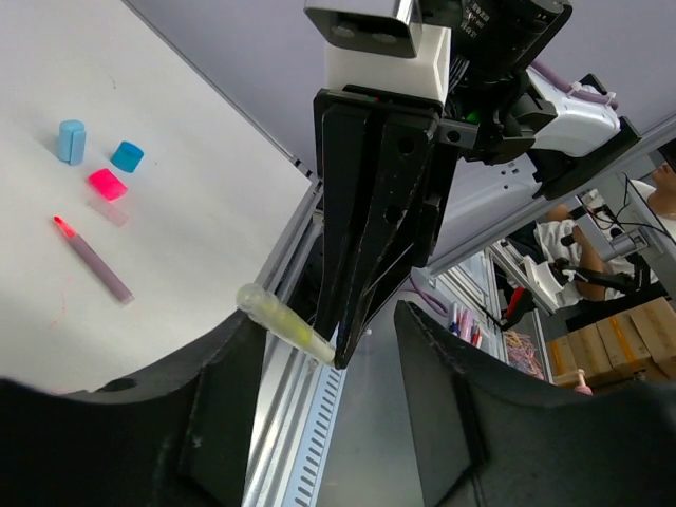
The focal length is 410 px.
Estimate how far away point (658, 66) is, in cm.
62.3
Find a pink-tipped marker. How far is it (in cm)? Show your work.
Pixel: (76, 242)
Edge pixels: (54, 217), (129, 301)
Apparent span = sqrt((129 - 54)**2 + (301 - 217)**2) = 113 px
Physical span ~ 10.5 cm
Distance from the camera = focal length * physical span / apparent span = 410 * 10.5 / 113 = 38.1 cm
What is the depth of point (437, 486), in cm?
8.6
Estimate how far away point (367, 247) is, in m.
0.199
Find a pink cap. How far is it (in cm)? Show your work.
Pixel: (107, 184)
Edge pixels: (95, 172), (119, 197)
Apparent span = sqrt((119 - 95)**2 + (197 - 172)**2) = 35 px
Physical span ~ 3.5 cm
Distance from the camera = focal length * physical span / apparent span = 410 * 3.5 / 35 = 41.0 cm
